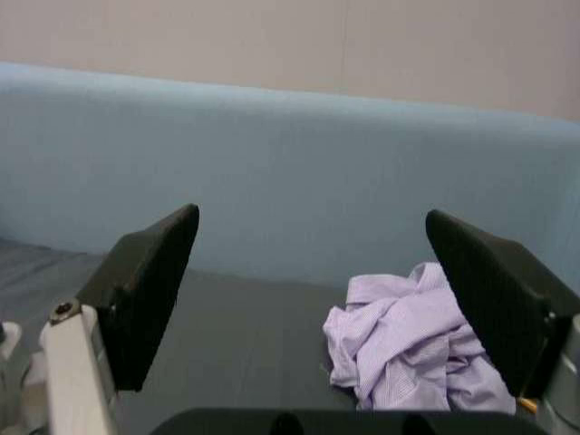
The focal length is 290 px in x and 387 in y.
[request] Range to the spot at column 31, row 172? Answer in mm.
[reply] 810 mm
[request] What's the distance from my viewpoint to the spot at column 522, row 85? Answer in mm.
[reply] 708 mm
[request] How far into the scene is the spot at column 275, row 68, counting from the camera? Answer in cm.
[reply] 74.5 cm
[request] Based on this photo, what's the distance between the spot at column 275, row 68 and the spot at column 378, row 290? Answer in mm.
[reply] 476 mm
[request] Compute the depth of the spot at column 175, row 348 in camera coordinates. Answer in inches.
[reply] 21.0 in
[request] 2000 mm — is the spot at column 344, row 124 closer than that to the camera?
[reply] yep
